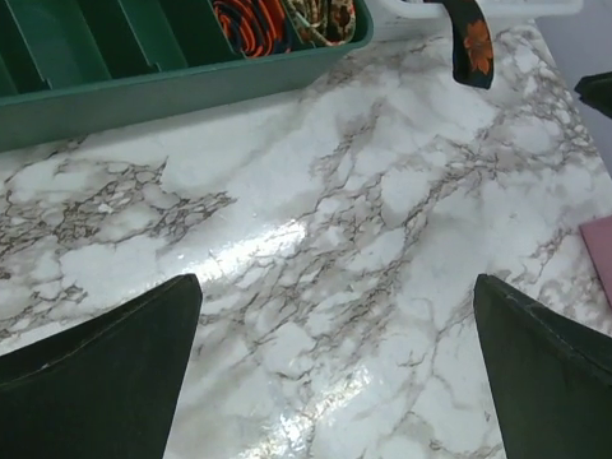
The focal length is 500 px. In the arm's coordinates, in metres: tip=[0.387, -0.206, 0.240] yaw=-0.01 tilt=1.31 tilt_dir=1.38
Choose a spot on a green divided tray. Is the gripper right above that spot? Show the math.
Green divided tray: at (83, 31)
Going straight down, the gripper lands at: (158, 360)
Gap right in the image ≈ -0.085 m
Gap up in the image ≈ 0.216 m
Image right, in the arm's axes = (cos(yaw), sin(yaw)) = (cos(-0.01), sin(-0.01)) = (1.000, -0.010)
Image up, in the arm's axes = (-sin(yaw), cos(yaw)) = (0.010, 1.000)
Move = gap right × image right + gap up × image up = -0.085 × (1.000, -0.010) + 0.216 × (0.010, 1.000) = (-0.083, 0.217) m
Target = tip + move = (0.387, -0.206) + (-0.083, 0.217) = (0.304, 0.011) m
Distance to move = √((-0.083)² + 0.217²) = 0.232 m
Lined up (within 0.02 m)? 0.232 ≥ 0.02, so no
